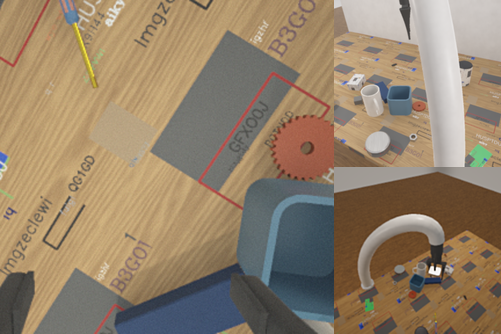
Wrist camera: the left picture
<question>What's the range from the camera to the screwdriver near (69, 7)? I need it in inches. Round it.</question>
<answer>14</answer>
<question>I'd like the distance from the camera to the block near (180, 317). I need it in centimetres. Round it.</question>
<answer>37</answer>
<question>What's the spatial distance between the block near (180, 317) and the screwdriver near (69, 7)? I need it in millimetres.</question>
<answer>303</answer>
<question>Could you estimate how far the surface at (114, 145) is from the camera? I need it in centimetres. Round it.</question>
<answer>38</answer>
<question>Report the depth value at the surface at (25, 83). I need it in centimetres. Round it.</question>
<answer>37</answer>
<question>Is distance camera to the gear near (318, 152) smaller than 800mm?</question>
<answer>Yes</answer>
